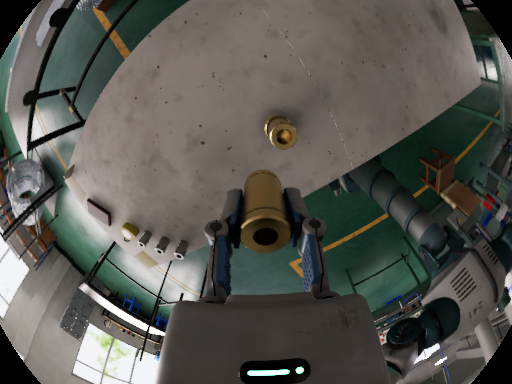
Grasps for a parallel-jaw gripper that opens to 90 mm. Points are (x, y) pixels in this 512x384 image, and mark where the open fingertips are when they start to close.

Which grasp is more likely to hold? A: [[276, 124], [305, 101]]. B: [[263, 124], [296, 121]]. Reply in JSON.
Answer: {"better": "B", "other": "finger_hits_object"}

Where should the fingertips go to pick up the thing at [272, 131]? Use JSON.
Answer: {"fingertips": [[266, 143], [296, 122]]}

